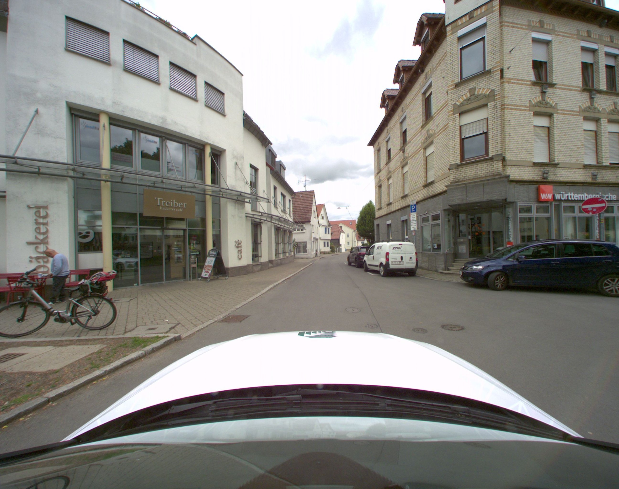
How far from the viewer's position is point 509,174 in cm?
870

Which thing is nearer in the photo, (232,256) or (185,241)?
(185,241)

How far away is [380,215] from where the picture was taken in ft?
70.1

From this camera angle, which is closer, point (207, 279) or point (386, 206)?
point (207, 279)

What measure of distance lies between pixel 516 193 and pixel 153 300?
45.6 ft

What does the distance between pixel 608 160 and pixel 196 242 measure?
779 inches

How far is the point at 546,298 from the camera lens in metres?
6.20

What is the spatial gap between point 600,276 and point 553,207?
15.2 feet

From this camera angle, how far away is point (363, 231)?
45.0 m

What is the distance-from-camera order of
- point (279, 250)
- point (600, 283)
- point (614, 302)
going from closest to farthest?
point (614, 302) → point (600, 283) → point (279, 250)

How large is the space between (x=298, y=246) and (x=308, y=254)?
3280 millimetres

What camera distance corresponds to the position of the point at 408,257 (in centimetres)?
1105

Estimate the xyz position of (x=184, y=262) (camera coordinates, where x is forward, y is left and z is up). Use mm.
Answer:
(11821, 6619, -964)

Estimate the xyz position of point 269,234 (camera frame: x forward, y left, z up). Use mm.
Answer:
(16999, 3263, 650)

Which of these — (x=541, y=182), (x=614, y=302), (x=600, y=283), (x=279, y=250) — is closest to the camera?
(x=614, y=302)

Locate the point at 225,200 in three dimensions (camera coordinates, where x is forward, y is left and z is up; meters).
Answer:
(11.55, 4.43, 2.09)

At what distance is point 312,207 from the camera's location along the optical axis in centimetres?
3304

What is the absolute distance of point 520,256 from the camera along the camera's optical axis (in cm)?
714

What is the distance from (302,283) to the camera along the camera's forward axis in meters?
9.67

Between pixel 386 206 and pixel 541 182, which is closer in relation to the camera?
pixel 541 182

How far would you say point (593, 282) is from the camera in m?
6.58

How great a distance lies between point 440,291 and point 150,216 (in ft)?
34.8

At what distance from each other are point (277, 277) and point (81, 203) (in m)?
7.77
